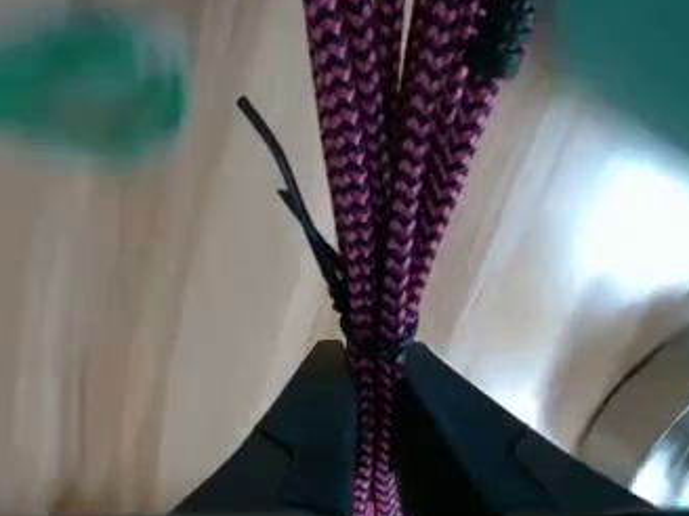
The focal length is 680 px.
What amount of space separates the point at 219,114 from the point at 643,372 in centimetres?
24.8

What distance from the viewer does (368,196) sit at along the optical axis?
0.083 metres

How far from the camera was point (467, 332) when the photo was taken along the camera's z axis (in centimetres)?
29.4

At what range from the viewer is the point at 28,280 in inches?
8.07

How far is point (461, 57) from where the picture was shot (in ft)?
0.256

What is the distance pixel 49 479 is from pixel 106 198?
11.3 centimetres

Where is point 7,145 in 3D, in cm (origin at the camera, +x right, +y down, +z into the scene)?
(-9.4, -3.1, 18.4)

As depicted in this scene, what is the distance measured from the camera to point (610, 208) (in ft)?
0.946

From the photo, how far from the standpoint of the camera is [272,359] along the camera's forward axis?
25.8cm

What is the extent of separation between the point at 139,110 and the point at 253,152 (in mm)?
39

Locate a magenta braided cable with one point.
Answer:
(385, 124)

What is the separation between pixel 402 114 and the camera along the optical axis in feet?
0.264

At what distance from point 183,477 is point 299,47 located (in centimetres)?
17.2

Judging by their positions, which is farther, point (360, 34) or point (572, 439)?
point (572, 439)

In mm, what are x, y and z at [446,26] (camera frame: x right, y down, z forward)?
(11, -26, 76)

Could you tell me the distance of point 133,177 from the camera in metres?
0.203

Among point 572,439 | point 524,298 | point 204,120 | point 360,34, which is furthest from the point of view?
point 572,439

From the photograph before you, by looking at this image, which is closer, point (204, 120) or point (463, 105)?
point (463, 105)
